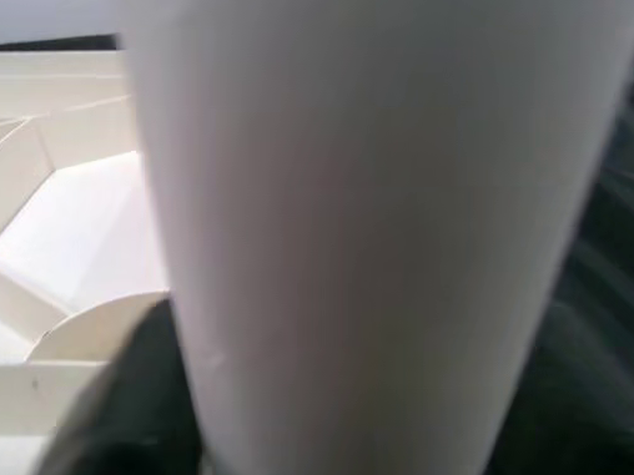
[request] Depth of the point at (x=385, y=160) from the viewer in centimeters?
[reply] ~5.1 centimetres
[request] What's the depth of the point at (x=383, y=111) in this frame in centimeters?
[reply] ~4.9 centimetres
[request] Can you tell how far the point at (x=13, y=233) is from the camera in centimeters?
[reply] ~23.1 centimetres
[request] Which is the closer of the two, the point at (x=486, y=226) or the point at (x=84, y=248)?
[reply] the point at (x=486, y=226)
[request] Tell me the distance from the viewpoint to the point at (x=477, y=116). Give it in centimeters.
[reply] ~4.9 centimetres
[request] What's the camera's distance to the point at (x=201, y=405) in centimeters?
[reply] ~6.0 centimetres
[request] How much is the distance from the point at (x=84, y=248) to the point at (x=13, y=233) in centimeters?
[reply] ~3.8 centimetres
